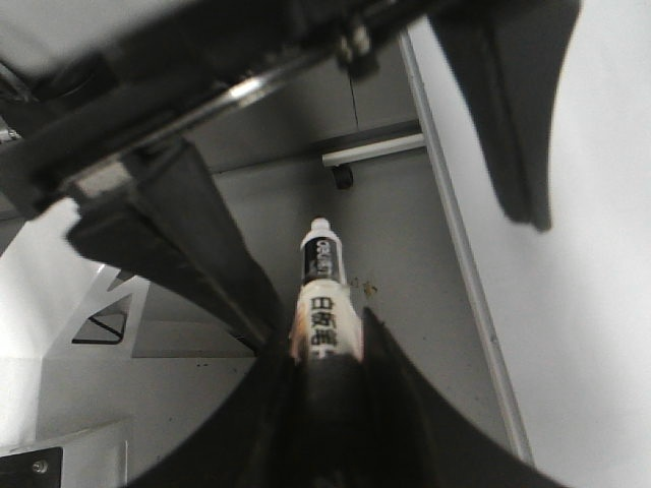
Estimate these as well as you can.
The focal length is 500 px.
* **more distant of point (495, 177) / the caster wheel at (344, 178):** the caster wheel at (344, 178)
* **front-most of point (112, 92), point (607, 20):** point (112, 92)
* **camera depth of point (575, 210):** 35 cm
